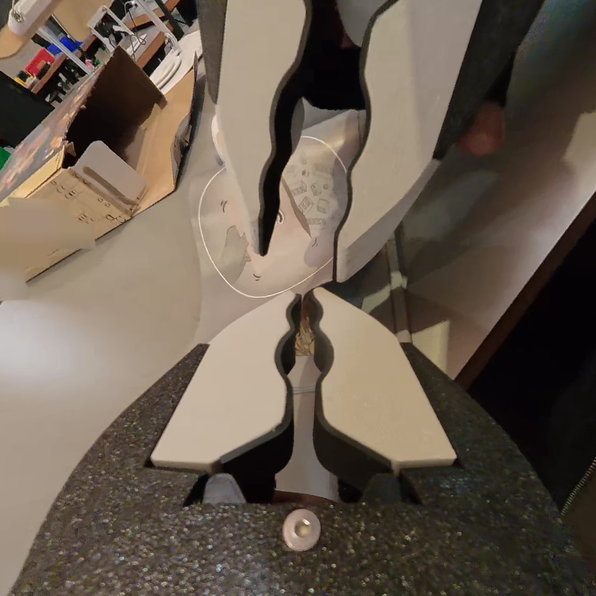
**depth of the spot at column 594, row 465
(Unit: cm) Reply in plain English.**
Seen from the camera, the spot at column 594, row 465 lies at a depth of 20.9 cm.

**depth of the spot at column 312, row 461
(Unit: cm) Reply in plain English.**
Seen from the camera, the spot at column 312, row 461 lies at a depth of 13.9 cm.

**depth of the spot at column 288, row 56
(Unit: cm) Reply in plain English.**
Seen from the camera, the spot at column 288, row 56 lies at a depth of 10.2 cm.

